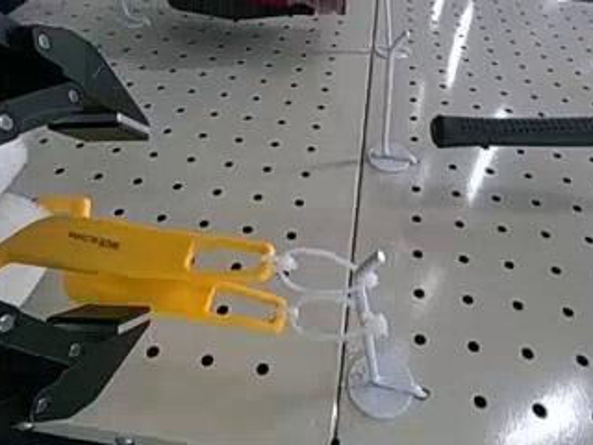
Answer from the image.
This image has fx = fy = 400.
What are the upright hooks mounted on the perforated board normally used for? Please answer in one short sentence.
They are normally used for hanging items.

How far into the scene is the point at <351, 394>, counting from the camera?
7.9 inches

Which of these is closer to the viewer: the point at <443, 30> or the yellow handle at <119, 245>?
The yellow handle at <119, 245>

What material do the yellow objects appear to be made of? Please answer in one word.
Plastic

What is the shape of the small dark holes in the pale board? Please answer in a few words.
Small and round

